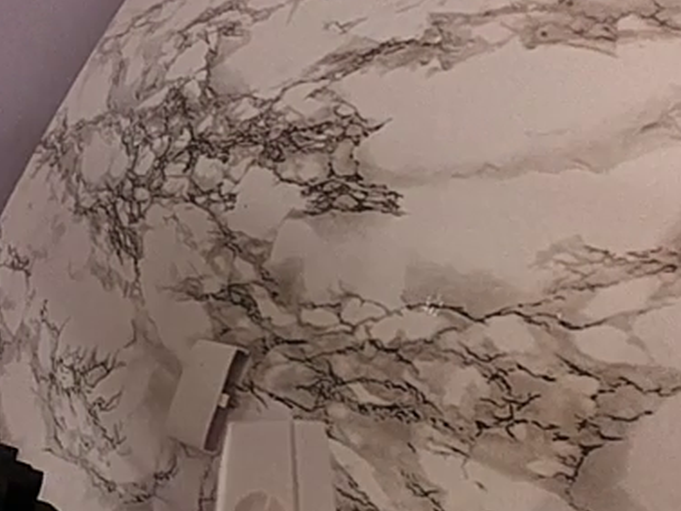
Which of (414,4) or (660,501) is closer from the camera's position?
(660,501)

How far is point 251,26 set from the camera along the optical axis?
449 mm

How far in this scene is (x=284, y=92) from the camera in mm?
381

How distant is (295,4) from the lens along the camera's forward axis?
0.421 metres

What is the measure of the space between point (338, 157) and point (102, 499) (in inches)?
9.40

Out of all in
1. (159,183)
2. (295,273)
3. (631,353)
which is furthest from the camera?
(159,183)

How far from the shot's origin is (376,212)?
0.294 meters

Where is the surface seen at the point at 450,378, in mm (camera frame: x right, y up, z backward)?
(43, -46, -234)

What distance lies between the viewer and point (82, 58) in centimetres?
72.8

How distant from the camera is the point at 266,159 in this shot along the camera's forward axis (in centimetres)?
36.3

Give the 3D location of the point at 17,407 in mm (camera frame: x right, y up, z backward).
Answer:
(-256, -121, -440)

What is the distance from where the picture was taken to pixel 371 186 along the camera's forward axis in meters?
0.302

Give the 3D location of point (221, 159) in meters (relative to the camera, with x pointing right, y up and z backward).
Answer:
(-0.076, 0.062, -0.393)

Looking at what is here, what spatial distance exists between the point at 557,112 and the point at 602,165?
0.035m

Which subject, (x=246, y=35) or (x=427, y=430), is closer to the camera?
(x=427, y=430)

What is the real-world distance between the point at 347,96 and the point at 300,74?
0.054 m

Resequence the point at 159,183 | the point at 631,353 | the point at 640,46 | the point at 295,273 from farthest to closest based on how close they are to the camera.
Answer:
the point at 159,183 > the point at 295,273 > the point at 640,46 > the point at 631,353

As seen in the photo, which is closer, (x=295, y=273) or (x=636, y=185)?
(x=636, y=185)

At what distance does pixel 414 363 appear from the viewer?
9.71 inches

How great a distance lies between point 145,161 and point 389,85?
0.225 meters

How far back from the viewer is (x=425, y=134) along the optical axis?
0.965 feet
